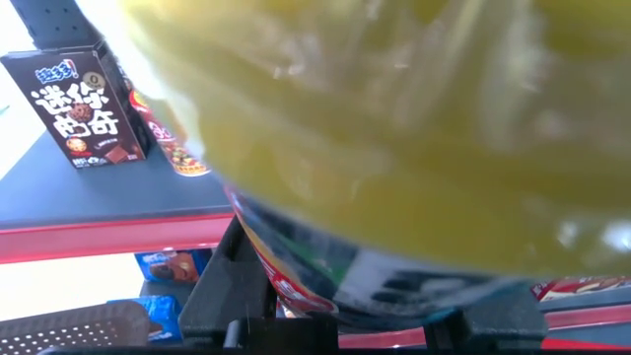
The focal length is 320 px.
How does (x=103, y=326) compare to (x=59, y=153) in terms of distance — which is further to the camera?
(x=59, y=153)

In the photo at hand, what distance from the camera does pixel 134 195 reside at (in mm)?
382

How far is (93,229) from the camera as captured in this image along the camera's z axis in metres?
0.358

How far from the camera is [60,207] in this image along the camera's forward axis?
1.211 feet

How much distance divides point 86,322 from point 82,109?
236mm

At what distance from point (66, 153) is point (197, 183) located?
0.558 feet

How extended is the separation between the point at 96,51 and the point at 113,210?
0.565 ft

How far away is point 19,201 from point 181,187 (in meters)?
0.188

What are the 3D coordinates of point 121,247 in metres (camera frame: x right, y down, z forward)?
(-0.222, 0.075, 0.368)

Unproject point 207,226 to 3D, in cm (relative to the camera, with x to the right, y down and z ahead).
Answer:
(-12.3, 5.1, 36.9)

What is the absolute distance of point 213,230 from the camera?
0.371m

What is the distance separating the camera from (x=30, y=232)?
35.2cm

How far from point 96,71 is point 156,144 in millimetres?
128

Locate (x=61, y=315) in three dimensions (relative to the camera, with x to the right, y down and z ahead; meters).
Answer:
(-0.271, 0.142, 0.340)

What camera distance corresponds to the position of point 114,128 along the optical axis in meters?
0.389

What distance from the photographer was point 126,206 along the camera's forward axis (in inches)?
14.58

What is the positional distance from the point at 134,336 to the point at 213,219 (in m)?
0.152

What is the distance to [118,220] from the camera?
1.187ft

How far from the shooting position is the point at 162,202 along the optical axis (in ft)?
1.227
